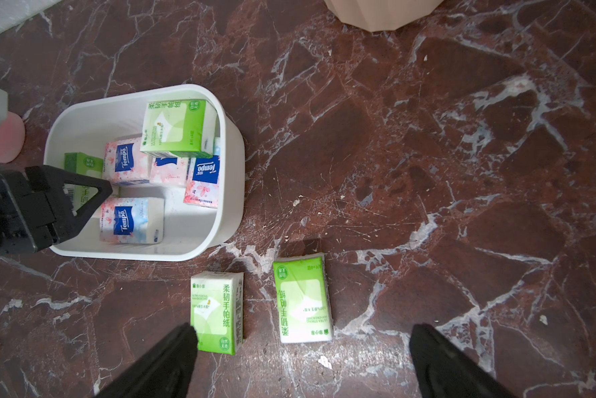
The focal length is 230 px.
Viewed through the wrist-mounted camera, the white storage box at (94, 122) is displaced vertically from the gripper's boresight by 2 inches up.
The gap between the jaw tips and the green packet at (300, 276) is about 5 inches.
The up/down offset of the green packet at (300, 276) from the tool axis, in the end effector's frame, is 3 inches down.
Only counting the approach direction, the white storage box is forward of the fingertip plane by 9 inches.
